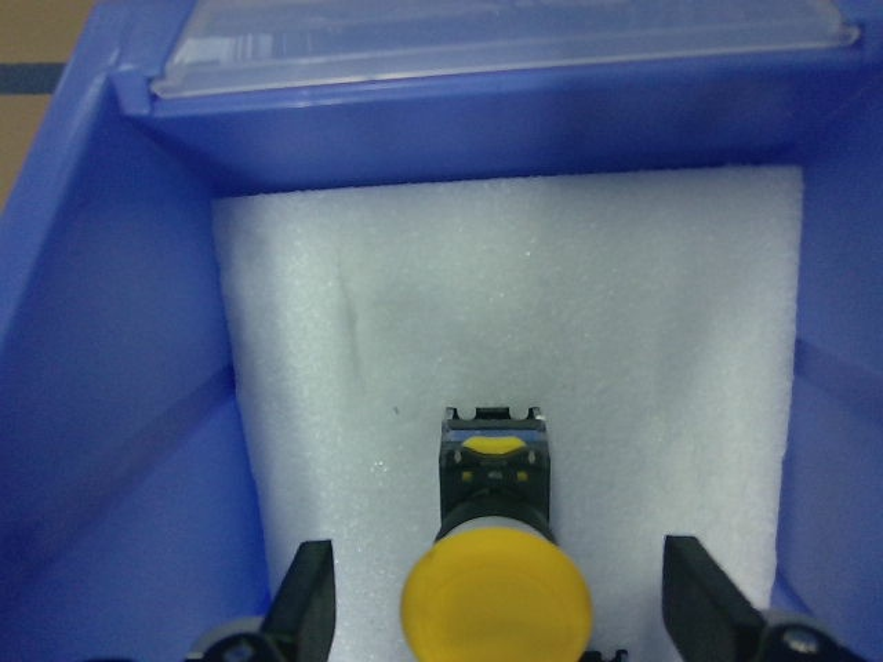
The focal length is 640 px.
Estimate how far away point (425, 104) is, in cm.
14.7
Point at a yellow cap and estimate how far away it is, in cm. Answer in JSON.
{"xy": [494, 593], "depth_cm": 12.4}
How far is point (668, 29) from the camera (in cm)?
14.0
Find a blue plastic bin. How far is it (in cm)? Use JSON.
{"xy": [133, 541], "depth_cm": 14.5}
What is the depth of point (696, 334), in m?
0.189
